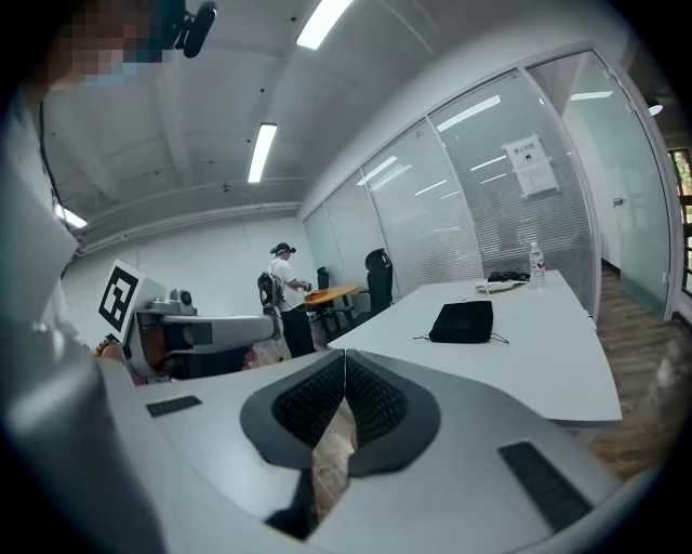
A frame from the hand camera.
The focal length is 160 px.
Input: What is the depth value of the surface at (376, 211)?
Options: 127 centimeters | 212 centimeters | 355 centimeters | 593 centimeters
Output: 212 centimeters
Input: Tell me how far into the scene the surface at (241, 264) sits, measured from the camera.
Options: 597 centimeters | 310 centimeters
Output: 310 centimeters
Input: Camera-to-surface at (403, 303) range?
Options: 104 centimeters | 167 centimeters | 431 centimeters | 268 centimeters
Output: 104 centimeters
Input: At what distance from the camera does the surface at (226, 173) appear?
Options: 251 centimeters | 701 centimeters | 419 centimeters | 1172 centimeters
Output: 251 centimeters
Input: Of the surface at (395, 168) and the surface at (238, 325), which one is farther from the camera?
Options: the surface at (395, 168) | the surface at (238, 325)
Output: the surface at (395, 168)
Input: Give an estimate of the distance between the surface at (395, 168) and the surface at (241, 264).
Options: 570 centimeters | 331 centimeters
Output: 331 centimeters
